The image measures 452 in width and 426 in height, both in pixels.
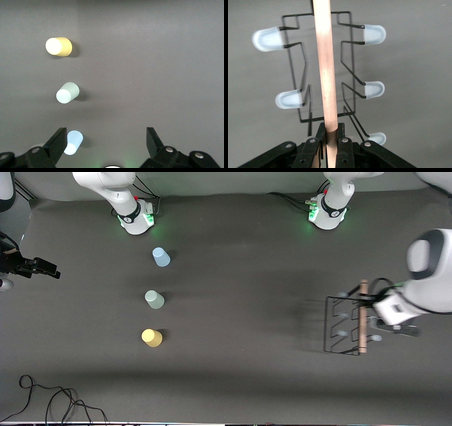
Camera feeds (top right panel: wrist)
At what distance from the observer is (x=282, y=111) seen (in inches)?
17.99

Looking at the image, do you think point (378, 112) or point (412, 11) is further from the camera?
point (378, 112)

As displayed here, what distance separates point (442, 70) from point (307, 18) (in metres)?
0.481

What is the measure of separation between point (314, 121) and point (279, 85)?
0.173 meters

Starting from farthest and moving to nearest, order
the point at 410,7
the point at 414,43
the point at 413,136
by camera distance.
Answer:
1. the point at 413,136
2. the point at 414,43
3. the point at 410,7

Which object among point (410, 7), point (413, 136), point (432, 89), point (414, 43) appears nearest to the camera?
point (410, 7)

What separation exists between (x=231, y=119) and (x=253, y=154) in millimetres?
156

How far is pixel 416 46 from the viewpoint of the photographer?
434mm

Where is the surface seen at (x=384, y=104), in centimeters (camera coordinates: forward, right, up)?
(49.3, 16.0, -6.8)

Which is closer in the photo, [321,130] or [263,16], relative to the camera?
[321,130]

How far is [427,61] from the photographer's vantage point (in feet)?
1.495

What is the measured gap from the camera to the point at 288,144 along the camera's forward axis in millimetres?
110

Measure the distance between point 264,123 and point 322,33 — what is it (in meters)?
0.460

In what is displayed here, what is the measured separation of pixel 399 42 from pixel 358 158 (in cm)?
40.8

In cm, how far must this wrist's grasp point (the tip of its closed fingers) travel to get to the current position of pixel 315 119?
32.4

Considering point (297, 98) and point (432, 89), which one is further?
point (432, 89)

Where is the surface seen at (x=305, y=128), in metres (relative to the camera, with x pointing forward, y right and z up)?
(0.490, -0.130, -0.158)

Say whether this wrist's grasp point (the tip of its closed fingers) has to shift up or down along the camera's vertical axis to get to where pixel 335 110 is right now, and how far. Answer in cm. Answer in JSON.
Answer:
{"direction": "up", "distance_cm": 3.6}

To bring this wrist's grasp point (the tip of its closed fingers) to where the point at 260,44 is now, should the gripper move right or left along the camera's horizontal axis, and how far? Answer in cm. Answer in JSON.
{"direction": "left", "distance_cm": 6.4}

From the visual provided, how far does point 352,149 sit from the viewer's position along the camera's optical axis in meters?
0.105

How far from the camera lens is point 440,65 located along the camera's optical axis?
0.466m

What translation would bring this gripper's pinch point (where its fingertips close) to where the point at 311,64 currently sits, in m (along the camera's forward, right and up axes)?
(0.251, -0.079, 0.127)

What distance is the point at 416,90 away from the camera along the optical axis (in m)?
0.489

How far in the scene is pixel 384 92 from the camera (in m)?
0.477

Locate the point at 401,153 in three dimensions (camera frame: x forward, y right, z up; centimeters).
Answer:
(58.7, 26.5, -29.5)

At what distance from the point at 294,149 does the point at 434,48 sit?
511 millimetres

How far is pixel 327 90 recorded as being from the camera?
0.136 meters
